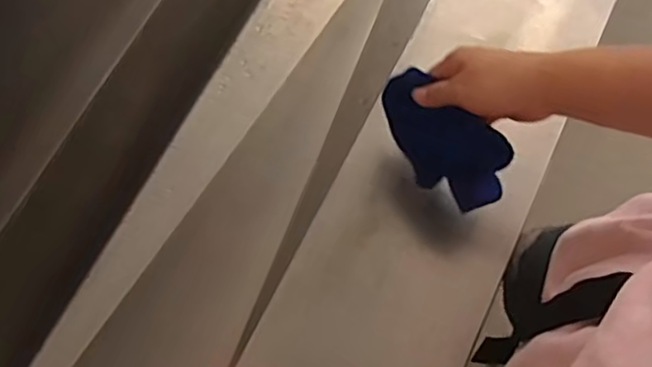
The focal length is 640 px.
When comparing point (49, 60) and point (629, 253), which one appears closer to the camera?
point (629, 253)

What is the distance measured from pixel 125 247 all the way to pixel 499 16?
0.58m

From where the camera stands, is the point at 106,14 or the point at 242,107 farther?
the point at 242,107

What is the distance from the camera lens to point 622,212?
0.58m

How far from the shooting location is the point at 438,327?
64.0 cm

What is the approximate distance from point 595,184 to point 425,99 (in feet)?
1.29

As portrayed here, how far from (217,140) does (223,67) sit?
0.367ft

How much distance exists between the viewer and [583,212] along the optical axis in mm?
852

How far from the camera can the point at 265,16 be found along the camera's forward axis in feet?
3.33

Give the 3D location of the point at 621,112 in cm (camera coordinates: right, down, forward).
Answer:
(21.8, -5.2, 47.2)

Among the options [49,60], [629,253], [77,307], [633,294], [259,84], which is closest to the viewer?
[633,294]

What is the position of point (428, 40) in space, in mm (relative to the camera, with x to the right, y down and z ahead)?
(120, -167, 753)

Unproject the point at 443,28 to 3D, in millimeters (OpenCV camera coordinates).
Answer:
(138, -182, 754)

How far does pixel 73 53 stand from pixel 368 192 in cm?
38.1

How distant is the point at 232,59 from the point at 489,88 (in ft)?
1.81

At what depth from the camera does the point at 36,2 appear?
2.302 feet

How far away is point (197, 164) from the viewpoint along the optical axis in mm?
943

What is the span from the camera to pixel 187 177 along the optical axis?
36.83 inches

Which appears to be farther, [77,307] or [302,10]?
[302,10]

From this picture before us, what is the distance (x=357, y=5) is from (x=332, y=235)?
54.2 cm

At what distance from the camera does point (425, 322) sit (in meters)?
0.64

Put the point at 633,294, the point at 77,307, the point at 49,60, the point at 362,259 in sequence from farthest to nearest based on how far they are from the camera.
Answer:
1. the point at 77,307
2. the point at 49,60
3. the point at 362,259
4. the point at 633,294

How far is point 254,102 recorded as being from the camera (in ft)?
3.21
